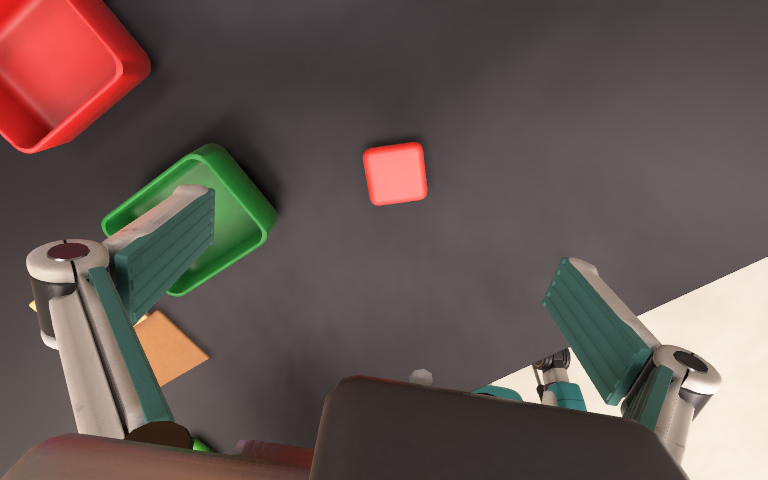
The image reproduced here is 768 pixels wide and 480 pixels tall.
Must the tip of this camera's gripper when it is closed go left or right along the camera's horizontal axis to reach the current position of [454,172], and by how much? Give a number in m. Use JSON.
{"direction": "right", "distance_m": 0.046}

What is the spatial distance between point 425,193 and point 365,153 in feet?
0.159

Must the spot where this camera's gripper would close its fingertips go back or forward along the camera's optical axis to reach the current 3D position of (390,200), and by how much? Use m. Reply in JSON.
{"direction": "forward", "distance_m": 0.104}

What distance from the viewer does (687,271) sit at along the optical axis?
0.313 meters

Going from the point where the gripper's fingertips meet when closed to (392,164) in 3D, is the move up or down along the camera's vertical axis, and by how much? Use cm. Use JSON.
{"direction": "up", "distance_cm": 5.3}

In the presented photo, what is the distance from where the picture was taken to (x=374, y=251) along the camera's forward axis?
1.007 ft

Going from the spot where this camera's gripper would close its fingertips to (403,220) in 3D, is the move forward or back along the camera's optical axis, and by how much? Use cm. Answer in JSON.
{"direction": "forward", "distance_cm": 12.3}

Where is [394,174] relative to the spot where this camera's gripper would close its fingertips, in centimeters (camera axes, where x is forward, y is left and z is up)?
(9.6, -0.5, 4.7)

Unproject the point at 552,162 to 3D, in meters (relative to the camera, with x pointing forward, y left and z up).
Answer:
(0.277, -0.114, 0.053)

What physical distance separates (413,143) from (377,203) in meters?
0.047

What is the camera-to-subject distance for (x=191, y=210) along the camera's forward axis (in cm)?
14.3

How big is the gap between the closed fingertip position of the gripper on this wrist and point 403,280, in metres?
0.148

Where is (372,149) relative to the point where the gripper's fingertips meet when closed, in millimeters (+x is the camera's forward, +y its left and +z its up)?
(93, 10, 62)

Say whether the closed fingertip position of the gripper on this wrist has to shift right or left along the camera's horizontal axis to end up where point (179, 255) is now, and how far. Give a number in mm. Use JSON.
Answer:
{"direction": "left", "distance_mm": 72}

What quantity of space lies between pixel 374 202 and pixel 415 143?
0.048 metres

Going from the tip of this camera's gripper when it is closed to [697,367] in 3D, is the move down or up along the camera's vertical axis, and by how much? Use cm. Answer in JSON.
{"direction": "down", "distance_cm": 3.3}

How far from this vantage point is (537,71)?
9.94 inches

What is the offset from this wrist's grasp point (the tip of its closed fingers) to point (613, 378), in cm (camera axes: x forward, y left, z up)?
(-4.3, -7.1, -4.0)

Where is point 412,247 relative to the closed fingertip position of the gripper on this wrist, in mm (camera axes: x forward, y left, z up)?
(132, -19, -2)

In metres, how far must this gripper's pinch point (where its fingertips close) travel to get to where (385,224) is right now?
0.125
